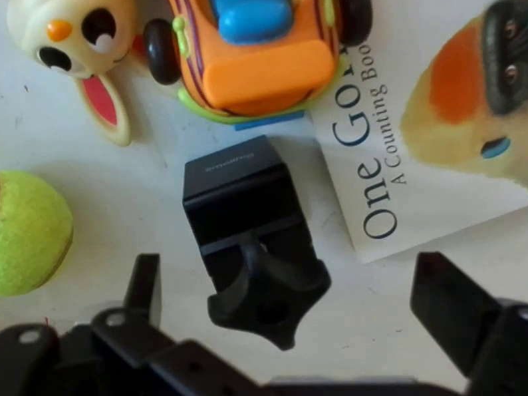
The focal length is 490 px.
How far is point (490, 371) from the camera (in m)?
0.09
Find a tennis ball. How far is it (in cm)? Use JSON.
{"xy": [6, 230], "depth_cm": 21.4}
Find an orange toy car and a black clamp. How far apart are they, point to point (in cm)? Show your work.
Orange toy car: pixel (271, 70), depth ≈ 17.5 cm
Black clamp: pixel (246, 184), depth ≈ 19.8 cm
Difference in the image plane ≈ 4.0 cm
Depth difference = 19.8 - 17.5 = 2.3 cm
Total distance = √(difference in the image plane² + depth difference²) = √(4.0² + 2.3²) = 4.6 cm
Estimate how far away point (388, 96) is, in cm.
23.9
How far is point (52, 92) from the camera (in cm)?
24.7
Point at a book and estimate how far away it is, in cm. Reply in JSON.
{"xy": [434, 184], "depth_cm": 25.5}
